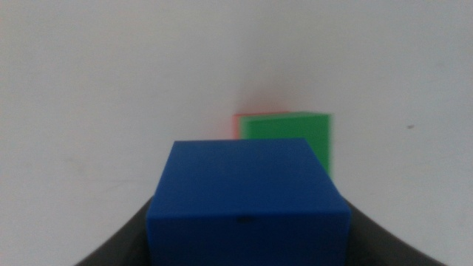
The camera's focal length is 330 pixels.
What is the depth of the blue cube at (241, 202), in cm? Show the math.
Physical size ≈ 5.8 cm
Opposite edges: (151, 202), (344, 202)
Size in pixels = 344 - 151 = 193 px
Depth = focal length × physical size / size in pixels = 330 × 5.8 / 193 = 9.9 cm
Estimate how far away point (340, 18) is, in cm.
29.3
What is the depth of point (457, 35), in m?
0.304
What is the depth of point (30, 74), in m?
0.273
